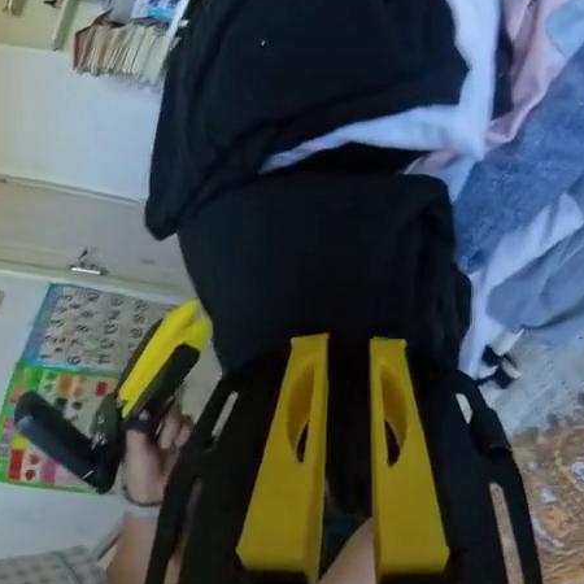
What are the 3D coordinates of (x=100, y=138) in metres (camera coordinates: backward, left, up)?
(-2.119, 1.233, 0.998)

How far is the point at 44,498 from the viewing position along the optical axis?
905 mm

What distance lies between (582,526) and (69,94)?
8.917 feet

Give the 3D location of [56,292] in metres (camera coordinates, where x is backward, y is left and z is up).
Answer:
(-1.569, 1.118, 0.032)

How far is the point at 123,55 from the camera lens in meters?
1.47

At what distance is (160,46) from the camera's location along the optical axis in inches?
58.68

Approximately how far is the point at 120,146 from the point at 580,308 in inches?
100.83

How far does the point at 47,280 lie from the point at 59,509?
1.10 meters

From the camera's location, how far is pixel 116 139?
214.5cm

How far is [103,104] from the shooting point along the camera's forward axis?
198.8 cm

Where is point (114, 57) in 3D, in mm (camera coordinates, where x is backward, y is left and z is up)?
(-1468, 857, 1112)

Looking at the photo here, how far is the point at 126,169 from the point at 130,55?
2.986 ft

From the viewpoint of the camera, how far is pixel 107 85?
191.9 cm

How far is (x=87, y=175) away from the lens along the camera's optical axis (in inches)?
88.55

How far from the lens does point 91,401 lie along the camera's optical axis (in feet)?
4.09

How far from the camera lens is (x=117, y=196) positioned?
7.807 feet
